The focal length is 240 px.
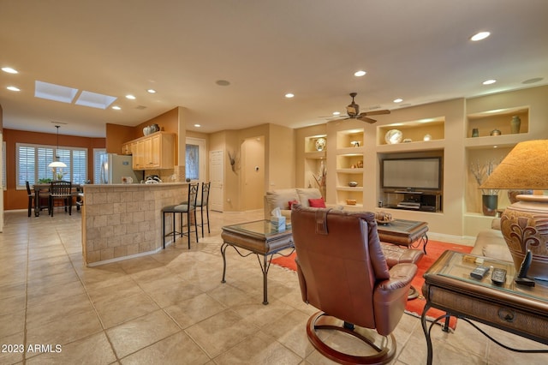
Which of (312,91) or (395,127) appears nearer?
(312,91)

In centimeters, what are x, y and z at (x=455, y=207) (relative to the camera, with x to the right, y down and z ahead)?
(354, 49, 476)

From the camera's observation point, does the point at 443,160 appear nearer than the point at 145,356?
No

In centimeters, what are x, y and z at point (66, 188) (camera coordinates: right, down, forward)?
(-624, 17, 736)

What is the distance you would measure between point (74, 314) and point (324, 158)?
6.57 m

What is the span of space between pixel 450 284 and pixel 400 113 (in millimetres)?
4931

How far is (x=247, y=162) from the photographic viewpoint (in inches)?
323

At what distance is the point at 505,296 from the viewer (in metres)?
1.15

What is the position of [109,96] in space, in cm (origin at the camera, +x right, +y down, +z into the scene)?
(-329, -172, 489)

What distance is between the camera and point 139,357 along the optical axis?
1.62 metres

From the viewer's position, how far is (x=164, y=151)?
532cm

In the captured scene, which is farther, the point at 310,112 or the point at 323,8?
the point at 310,112

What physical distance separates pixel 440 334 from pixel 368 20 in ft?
9.14

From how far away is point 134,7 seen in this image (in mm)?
2158

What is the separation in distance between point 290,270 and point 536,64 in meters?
4.29

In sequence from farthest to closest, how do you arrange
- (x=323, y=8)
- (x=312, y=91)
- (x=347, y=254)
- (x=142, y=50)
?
(x=312, y=91), (x=142, y=50), (x=323, y=8), (x=347, y=254)

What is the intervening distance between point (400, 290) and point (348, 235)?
1.63ft

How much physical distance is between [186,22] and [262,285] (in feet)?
9.20

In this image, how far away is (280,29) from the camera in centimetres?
250

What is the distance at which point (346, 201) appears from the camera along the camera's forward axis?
663cm

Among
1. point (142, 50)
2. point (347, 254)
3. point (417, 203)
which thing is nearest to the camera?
point (347, 254)

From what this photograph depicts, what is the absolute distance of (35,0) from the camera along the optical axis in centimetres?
207

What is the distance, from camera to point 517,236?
4.31 ft
